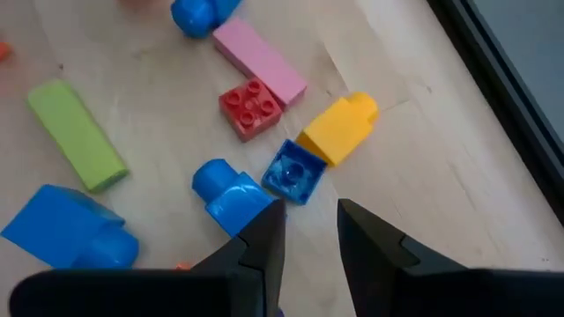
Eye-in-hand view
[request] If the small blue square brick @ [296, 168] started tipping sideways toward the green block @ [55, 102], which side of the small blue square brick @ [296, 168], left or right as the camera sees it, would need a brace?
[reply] Left.
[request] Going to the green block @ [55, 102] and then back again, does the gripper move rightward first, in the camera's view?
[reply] No.
